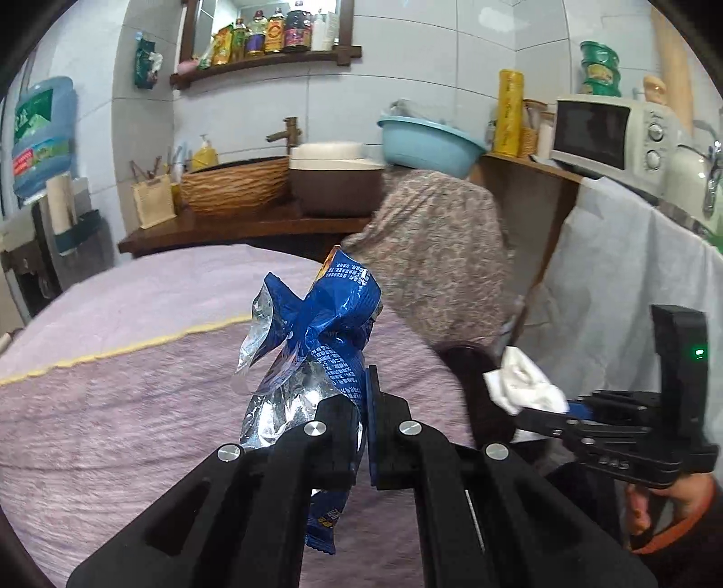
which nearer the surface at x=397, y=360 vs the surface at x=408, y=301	The surface at x=397, y=360.
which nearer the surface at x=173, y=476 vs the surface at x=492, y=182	The surface at x=173, y=476.
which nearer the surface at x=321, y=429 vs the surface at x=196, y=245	The surface at x=321, y=429.
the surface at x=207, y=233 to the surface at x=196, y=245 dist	6.1 centimetres.
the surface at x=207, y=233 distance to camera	62.7 centimetres.
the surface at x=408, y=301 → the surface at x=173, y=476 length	71.6 centimetres.
